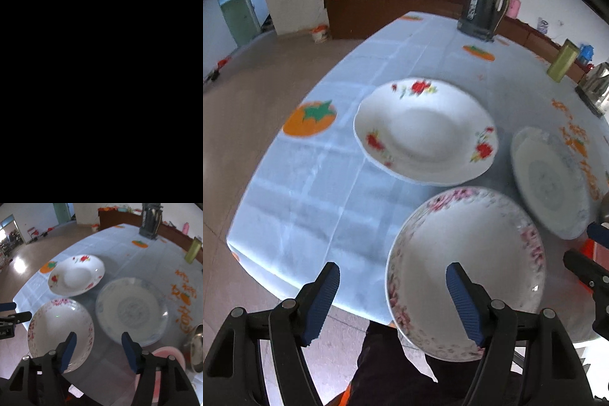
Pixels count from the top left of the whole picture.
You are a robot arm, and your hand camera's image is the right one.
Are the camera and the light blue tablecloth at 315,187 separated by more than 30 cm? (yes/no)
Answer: No
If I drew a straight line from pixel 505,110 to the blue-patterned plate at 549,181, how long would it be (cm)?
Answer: 14.6
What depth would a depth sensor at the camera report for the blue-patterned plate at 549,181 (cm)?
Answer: 23.3
